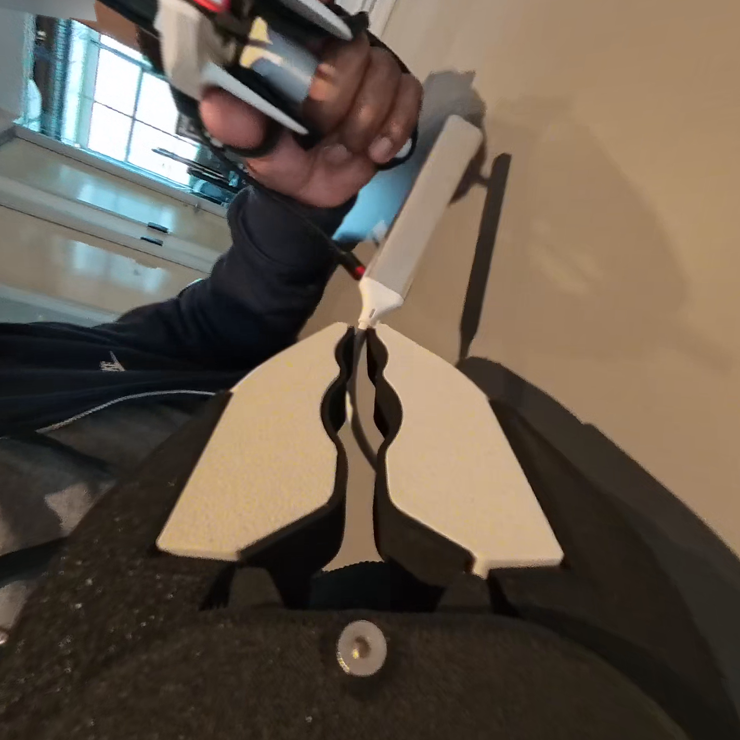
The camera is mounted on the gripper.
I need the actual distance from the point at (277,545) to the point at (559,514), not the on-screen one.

Straight line: 47 mm.

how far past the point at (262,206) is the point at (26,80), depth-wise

3089 mm more distance.

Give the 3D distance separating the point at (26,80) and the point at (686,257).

5087 mm

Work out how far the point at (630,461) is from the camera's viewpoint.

About 112 mm from the camera.

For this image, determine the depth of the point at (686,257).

112 mm or so.

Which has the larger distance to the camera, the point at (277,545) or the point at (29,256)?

The point at (29,256) is further.

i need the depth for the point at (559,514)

Looks like 73 mm.

